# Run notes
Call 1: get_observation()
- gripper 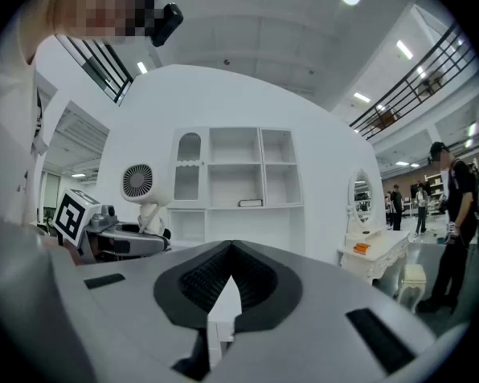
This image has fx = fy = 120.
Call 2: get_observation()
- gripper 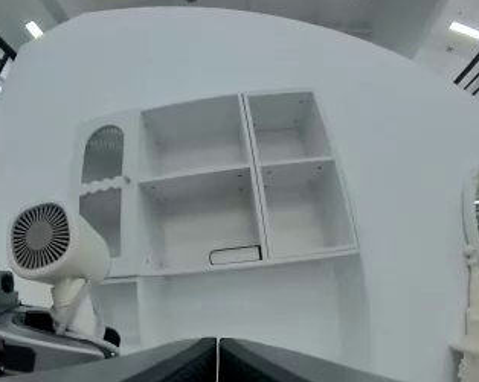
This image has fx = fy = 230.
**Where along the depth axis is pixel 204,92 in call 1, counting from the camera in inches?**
48

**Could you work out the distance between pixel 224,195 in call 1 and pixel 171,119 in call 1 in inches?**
42

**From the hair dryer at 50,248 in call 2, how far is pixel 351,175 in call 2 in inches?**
44

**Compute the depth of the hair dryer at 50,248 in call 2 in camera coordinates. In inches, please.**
6

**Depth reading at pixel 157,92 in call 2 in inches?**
48

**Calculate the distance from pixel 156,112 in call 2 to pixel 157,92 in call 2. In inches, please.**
16

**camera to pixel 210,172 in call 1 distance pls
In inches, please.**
37

